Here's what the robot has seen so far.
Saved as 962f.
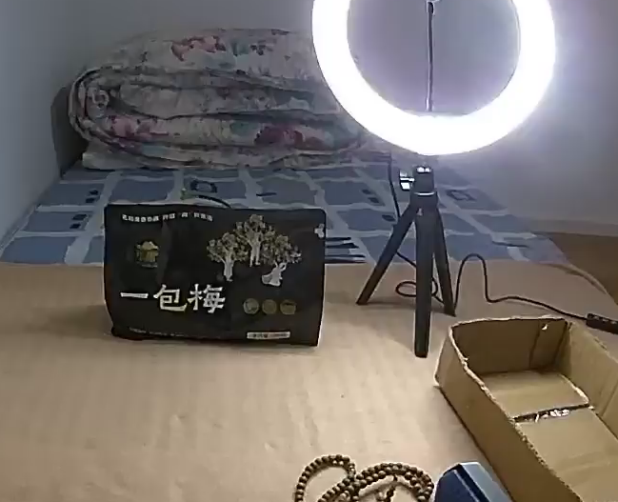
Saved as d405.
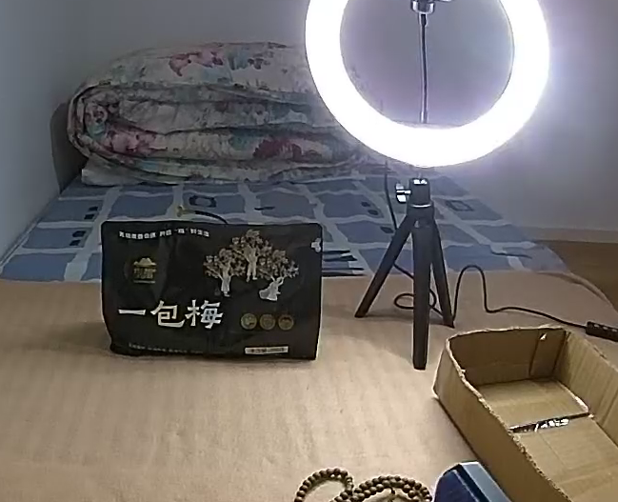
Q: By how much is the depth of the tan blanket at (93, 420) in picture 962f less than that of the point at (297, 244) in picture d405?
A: 13.4 cm
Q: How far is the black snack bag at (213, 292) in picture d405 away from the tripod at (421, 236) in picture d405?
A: 23.8 cm
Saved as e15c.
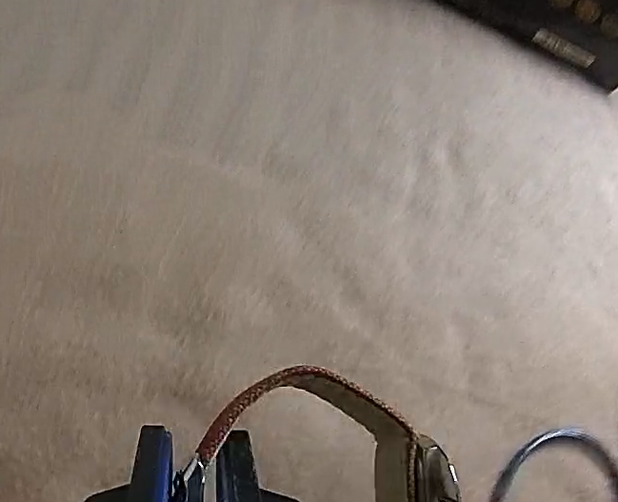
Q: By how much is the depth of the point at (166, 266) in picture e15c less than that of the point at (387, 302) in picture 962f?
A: 56.4 cm
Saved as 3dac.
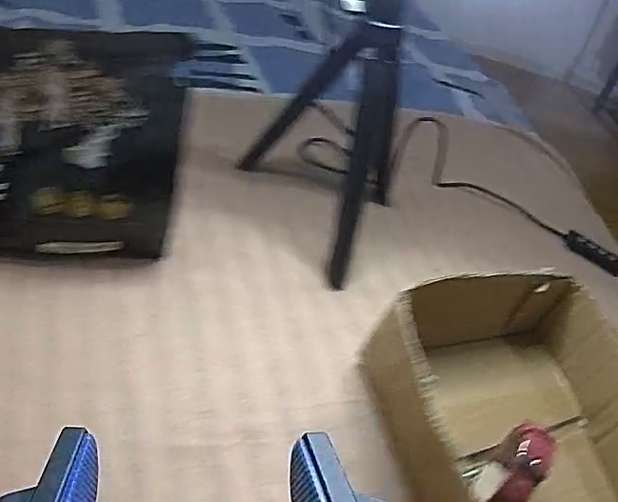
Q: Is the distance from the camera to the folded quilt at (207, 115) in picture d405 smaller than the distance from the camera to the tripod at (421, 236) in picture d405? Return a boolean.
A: False
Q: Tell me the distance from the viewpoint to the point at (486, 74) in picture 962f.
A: 58.7 cm
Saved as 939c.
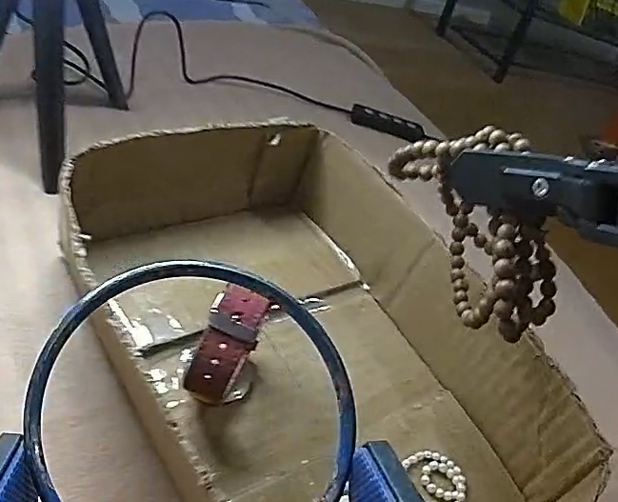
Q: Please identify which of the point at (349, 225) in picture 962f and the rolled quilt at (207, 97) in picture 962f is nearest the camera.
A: The point at (349, 225) in picture 962f
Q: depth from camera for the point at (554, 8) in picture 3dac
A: 183.8 cm
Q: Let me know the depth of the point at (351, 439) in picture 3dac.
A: 31.4 cm
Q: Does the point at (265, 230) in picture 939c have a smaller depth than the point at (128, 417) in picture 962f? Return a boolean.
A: True
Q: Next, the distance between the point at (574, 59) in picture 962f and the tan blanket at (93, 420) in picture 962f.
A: 203.8 cm
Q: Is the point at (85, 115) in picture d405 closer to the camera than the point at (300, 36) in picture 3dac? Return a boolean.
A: False
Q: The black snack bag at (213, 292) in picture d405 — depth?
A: 60.8 cm
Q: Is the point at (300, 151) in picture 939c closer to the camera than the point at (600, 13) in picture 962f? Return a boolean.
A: True
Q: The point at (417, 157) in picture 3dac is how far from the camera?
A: 56.3 cm
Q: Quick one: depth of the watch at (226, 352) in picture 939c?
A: 22.2 cm
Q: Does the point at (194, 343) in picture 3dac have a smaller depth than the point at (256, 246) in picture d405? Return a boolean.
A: True
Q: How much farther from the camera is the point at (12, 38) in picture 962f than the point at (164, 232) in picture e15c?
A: 73.2 cm
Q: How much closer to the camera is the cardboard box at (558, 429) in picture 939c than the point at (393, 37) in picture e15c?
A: 4.4 cm
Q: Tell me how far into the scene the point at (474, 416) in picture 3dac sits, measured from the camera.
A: 34.4 cm
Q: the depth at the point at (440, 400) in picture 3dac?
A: 34.5 cm
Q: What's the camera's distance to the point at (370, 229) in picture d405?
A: 111.5 cm
